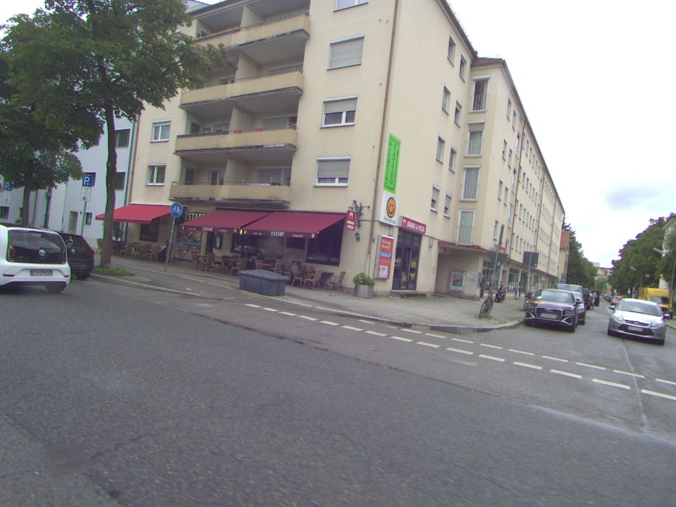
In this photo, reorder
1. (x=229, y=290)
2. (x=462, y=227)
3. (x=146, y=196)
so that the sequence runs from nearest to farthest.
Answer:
1. (x=229, y=290)
2. (x=462, y=227)
3. (x=146, y=196)

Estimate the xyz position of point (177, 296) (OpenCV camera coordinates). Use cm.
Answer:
(-476, 125, 1279)

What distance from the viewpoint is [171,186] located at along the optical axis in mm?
26662

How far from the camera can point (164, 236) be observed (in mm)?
26830

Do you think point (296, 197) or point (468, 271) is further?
point (468, 271)

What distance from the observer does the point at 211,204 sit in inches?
966

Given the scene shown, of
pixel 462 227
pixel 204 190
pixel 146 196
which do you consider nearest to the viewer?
pixel 204 190

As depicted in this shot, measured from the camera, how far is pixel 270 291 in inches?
567

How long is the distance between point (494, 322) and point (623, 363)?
5806 millimetres

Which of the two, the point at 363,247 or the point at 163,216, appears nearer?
the point at 363,247

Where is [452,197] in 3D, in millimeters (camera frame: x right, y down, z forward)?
(7067, -3316, 25666)

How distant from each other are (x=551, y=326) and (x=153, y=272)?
16594 mm

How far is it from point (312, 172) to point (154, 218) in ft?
32.6

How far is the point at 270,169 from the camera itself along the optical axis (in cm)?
2394

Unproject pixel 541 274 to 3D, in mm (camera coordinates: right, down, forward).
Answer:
(25728, 2531, 51776)

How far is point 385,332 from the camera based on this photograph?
10.3 meters

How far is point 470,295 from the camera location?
25573 mm

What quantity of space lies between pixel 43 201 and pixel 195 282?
28.3m

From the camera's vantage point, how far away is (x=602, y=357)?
994cm

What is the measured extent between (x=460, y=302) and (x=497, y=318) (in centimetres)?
564

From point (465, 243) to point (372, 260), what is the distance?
10.2 meters

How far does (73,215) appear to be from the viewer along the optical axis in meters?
33.7

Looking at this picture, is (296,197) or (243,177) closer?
(296,197)
